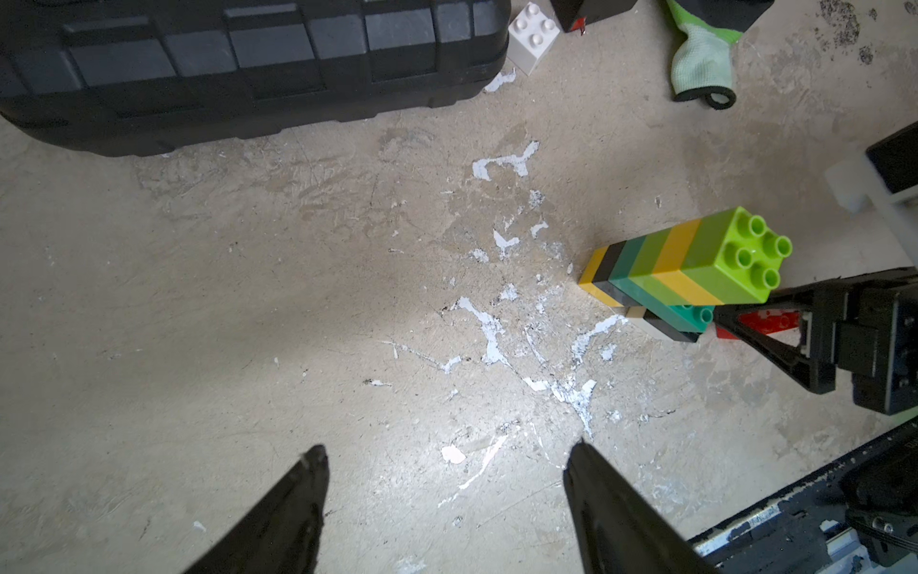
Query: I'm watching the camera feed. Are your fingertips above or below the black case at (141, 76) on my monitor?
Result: below
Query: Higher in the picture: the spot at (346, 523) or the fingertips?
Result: the fingertips
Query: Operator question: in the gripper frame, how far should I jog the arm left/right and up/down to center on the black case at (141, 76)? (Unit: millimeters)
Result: left 151 millimeters, then up 101 millimeters
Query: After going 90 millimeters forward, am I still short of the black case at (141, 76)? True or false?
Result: true
